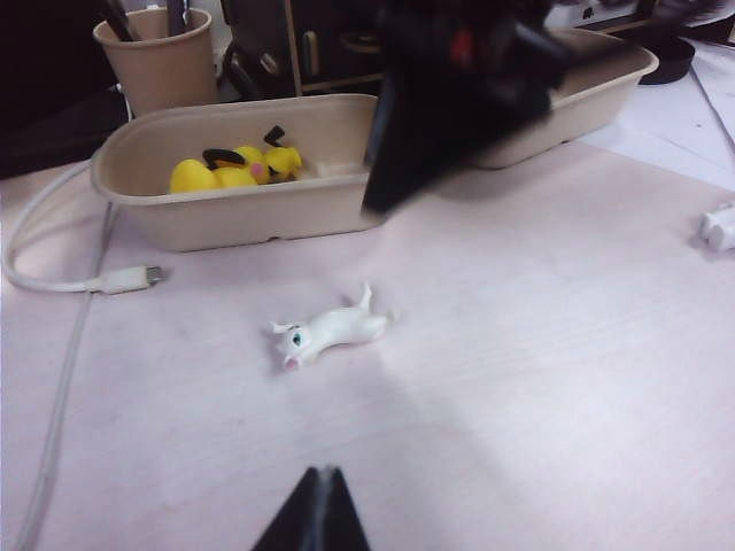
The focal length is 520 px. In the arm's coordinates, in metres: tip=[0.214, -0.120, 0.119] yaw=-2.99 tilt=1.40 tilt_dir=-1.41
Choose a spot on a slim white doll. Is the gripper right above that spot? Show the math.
Slim white doll: at (331, 328)
Spot straight below the gripper: below the picture
Gap right in the picture ≈ -0.020 m
Gap up in the picture ≈ 0.137 m
Picture right, in the arm's axes = (cos(yaw), sin(yaw)) = (cos(-2.99), sin(-2.99)) = (-0.989, -0.151)
Picture up, in the arm's axes = (-sin(yaw), cos(yaw)) = (0.151, -0.989)
Move = gap right × picture right + gap up × picture up = -0.020 × (-0.989, -0.151) + 0.137 × (0.151, -0.989) = (0.040, -0.132) m
New position = tip + move = (0.214, -0.120) + (0.040, -0.132) = (0.254, -0.252) m
Length of the move = √(0.040² + (-0.132)²) = 0.138 m
Lined up (within 0.02 m)? 0.138 ≥ 0.02, so no
